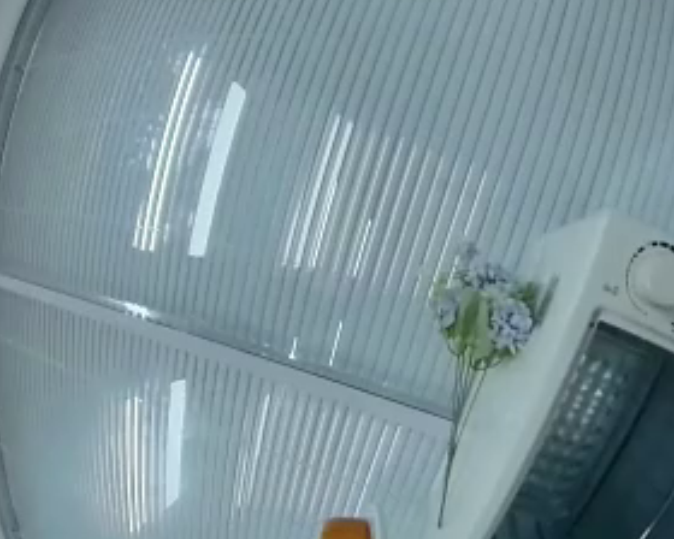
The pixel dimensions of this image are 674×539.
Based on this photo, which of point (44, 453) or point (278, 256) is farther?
point (44, 453)

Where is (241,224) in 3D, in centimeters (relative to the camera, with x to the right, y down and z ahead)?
(-15.7, -7.7, 62.7)

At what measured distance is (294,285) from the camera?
597 millimetres

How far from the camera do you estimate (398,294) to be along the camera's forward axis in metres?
0.552

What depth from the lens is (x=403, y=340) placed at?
54.5 cm

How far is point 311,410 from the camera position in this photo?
1.888 ft

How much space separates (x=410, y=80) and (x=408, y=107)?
4.4 cm

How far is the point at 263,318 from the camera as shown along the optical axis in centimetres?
60.8

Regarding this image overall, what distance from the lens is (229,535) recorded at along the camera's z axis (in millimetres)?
609

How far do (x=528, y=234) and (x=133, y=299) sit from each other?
27.61 inches

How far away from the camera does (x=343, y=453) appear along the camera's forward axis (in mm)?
557

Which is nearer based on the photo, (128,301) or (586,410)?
(586,410)

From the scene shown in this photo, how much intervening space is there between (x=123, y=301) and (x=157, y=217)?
178mm

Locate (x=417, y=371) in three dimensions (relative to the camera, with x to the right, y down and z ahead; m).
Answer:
(0.124, 0.153, 0.535)

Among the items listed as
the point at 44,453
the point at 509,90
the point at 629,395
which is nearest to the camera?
the point at 629,395

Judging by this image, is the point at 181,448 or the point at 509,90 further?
the point at 181,448

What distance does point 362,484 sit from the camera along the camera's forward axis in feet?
1.787

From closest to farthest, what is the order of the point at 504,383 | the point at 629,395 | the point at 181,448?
the point at 504,383 < the point at 629,395 < the point at 181,448

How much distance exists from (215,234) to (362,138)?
11.20 inches

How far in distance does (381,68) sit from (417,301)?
1.219ft

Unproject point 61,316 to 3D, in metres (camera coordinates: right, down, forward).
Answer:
(-0.628, 0.062, 0.745)

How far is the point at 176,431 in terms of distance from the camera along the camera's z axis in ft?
2.127

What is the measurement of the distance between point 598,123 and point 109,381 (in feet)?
3.289
